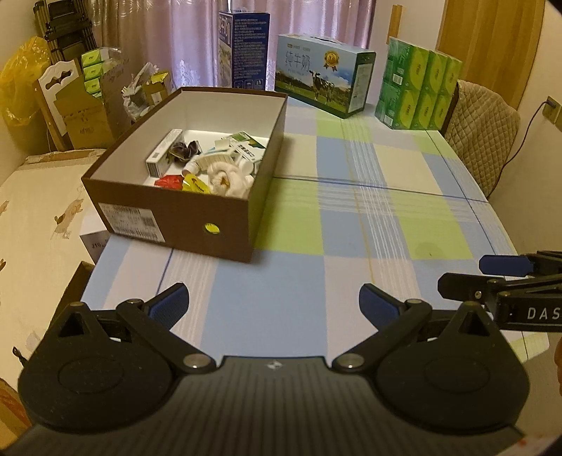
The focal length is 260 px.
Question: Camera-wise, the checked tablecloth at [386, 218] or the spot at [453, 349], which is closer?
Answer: spot at [453, 349]

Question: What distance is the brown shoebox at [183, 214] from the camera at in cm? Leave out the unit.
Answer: 30.1

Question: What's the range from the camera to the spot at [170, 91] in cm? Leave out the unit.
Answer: 106.1

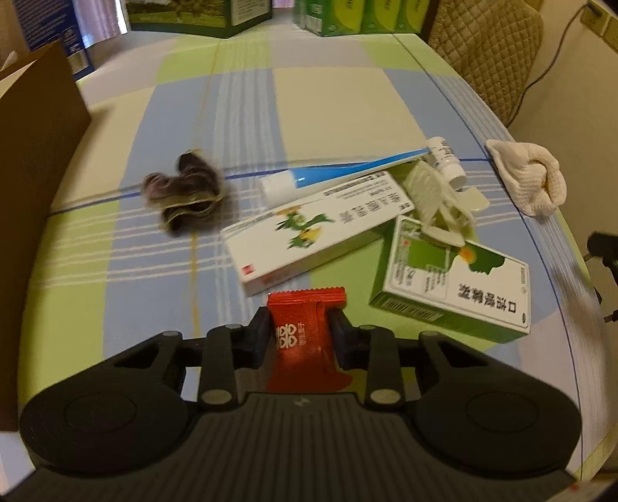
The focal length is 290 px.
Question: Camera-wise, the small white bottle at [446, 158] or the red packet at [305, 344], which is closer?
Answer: red packet

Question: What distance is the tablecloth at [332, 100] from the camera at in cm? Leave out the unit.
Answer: 27.7

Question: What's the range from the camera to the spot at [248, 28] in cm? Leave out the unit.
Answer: 36.8

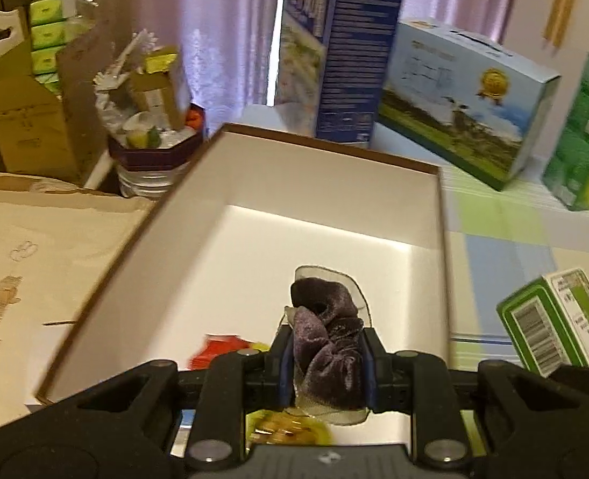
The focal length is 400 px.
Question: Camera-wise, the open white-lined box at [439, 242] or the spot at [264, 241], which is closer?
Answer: open white-lined box at [439, 242]

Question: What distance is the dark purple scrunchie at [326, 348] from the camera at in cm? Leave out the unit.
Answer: 13.4

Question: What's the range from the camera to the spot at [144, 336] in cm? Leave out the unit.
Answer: 33.9

